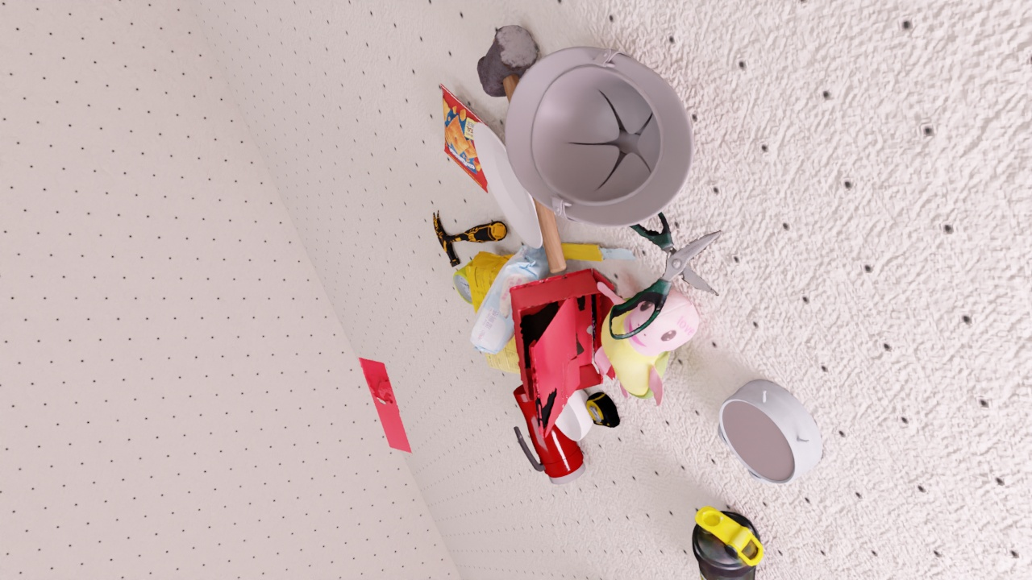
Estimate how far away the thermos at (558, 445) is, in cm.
144.9
